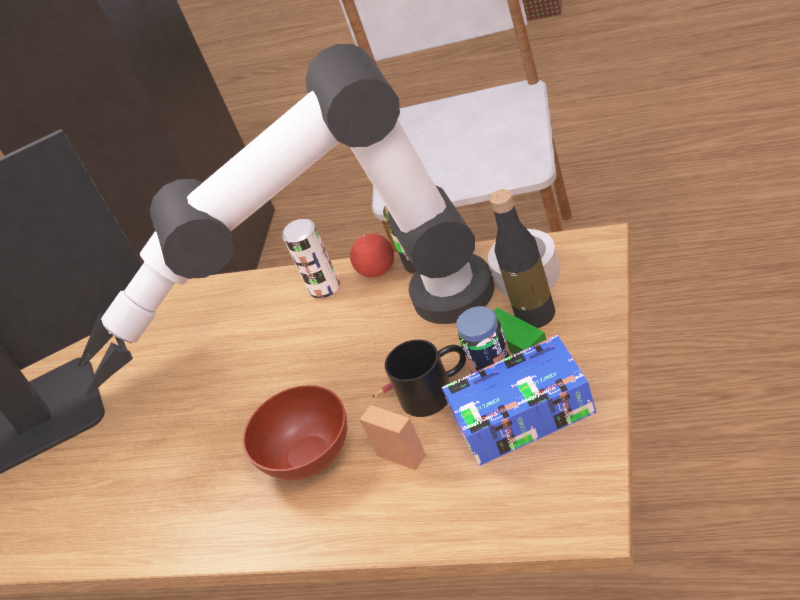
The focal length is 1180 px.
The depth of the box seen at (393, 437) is 1.6 m.
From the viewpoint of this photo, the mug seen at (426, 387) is 1.6 m away.
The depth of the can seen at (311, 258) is 1.8 m.
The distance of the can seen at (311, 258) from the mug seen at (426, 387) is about 0.3 m.
